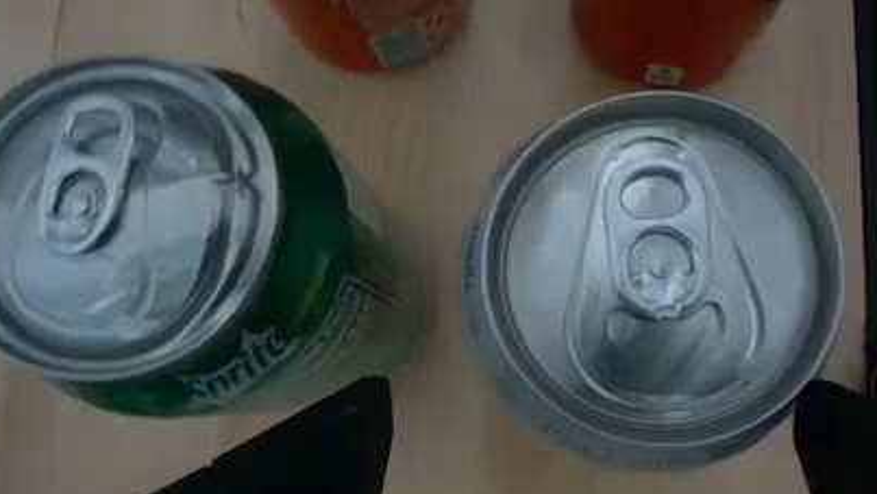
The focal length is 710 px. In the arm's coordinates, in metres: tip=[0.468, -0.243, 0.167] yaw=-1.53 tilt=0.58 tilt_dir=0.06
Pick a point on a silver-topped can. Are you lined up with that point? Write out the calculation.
Silver-topped can: pixel (662, 275)
Spot straight below the gripper: (601, 414)
Error right in the picture ≈ 0.009 m
Error up in the picture ≈ 0.019 m
Picture right, in the arm's axes = (cos(yaw), sin(yaw)) = (cos(-1.53), sin(-1.53)) = (0.041, -0.999)
Picture up, in the arm's axes = (-sin(yaw), cos(yaw)) = (0.999, 0.041)
Move = error right · picture right + error up · picture up = 0.009 · (0.041, -0.999) + 0.019 · (0.999, 0.041) = (0.019, -0.008) m
Goal = tip + move = (0.468, -0.243) + (0.019, -0.008) = (0.487, -0.251) m
Distance to move = √(0.019² + (-0.008)²) = 0.021 m
Lined up (within 0.02 m)? 0.021 ≥ 0.02, so no
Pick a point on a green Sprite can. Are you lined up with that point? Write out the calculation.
Green Sprite can: pixel (140, 242)
Spot straight below the gripper: (601, 414)
Error right in the picture ≈ -0.068 m
Error up in the picture ≈ 0.025 m
Picture right, in the arm's axes = (cos(yaw), sin(yaw)) = (cos(-1.53), sin(-1.53)) = (0.041, -0.999)
Picture up, in the arm's axes = (-sin(yaw), cos(yaw)) = (0.999, 0.041)
Move = error right · picture right + error up · picture up = -0.068 · (0.041, -0.999) + 0.025 · (0.999, 0.041) = (0.022, 0.069) m
Goal = tip + move = (0.468, -0.243) + (0.022, 0.069) = (0.490, -0.174) m
Distance to move = √(0.022² + 0.069²) = 0.072 m
Lined up (within 0.02 m)? 0.072 ≥ 0.02, so no
